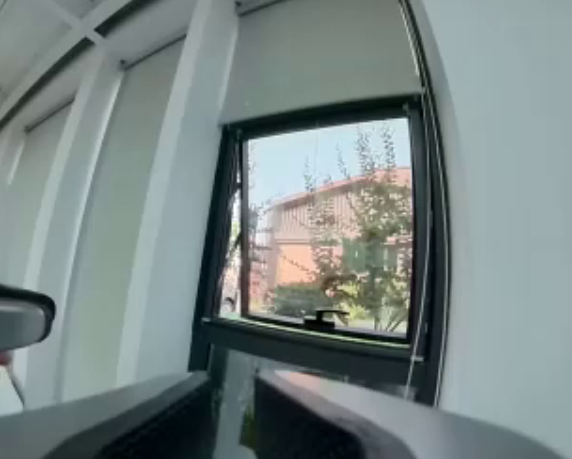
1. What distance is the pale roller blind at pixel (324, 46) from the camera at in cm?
Close to 97.4 cm.
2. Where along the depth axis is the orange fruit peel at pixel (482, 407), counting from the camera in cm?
I don't see an orange fruit peel.
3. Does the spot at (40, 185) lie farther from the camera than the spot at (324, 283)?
Yes.
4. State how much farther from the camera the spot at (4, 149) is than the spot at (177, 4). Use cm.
Approximately 78.7 cm.
